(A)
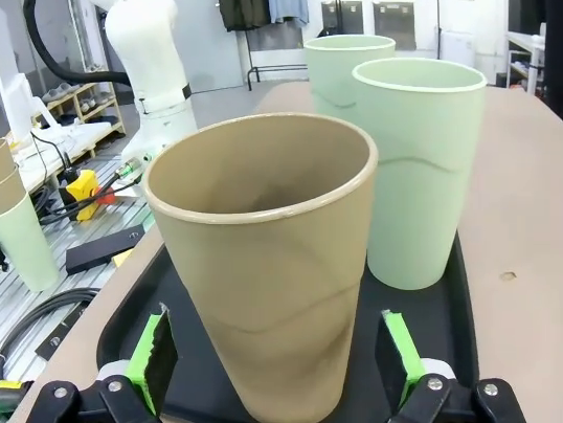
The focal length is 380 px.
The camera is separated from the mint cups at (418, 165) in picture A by 213 mm.
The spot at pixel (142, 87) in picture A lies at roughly 649 mm from the camera.
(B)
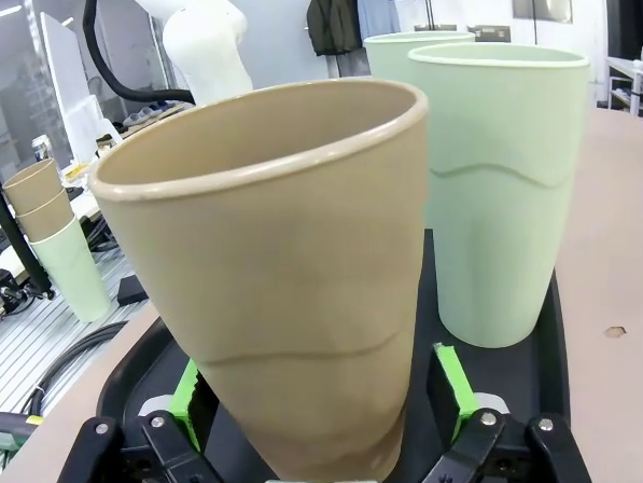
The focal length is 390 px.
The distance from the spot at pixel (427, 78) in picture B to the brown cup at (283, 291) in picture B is 114 mm.
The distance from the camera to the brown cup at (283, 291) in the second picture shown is 78 mm.
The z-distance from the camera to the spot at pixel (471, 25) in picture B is 3131 mm.
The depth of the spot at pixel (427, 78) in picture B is 146 mm.
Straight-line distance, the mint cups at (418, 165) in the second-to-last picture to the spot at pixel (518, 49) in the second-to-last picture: 3660 mm.
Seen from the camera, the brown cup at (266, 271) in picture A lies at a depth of 113 mm.
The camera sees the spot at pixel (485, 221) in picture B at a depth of 163 mm.
